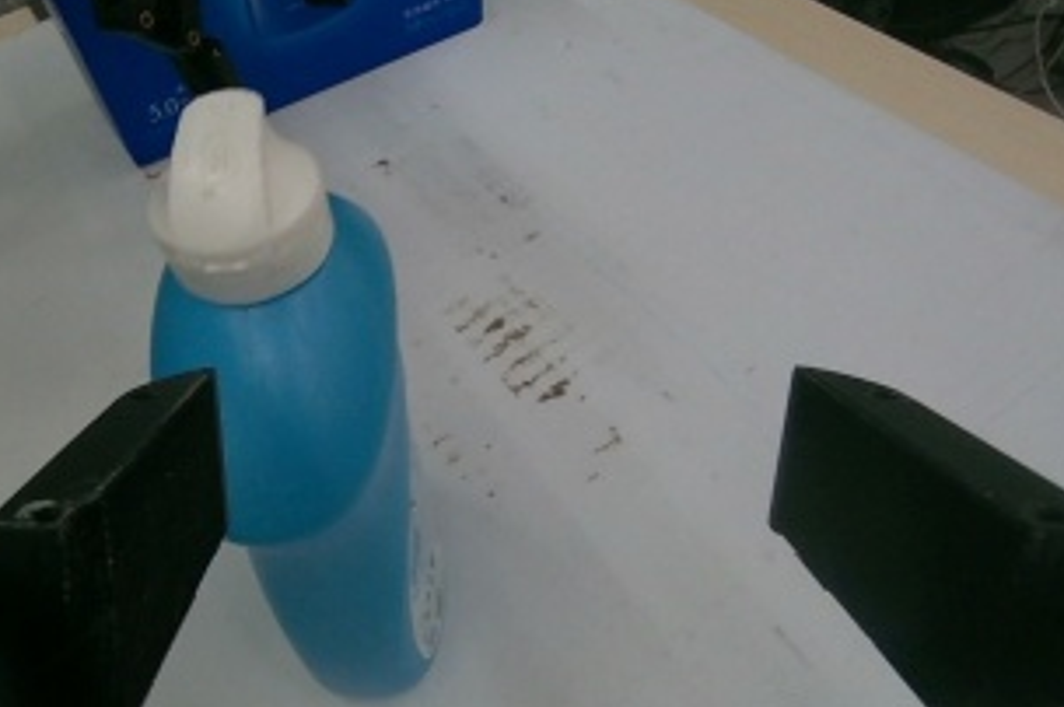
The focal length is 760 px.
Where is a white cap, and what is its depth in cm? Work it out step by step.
Location: (243, 222)
Endpoints: (191, 101), (278, 292)
Span in the image = sqrt((278 - 191)**2 + (292 - 101)**2) = 210 px
Physical span ~ 3.9 cm
Depth = focal length * physical span / span in the image = 760 * 3.9 / 210 = 14.1 cm
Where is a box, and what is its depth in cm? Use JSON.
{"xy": [299, 47], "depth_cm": 45.0}
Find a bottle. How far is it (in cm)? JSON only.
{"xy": [274, 313], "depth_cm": 14.1}
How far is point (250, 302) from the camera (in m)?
0.139
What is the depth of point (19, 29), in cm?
58.7
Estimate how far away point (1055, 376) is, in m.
0.313
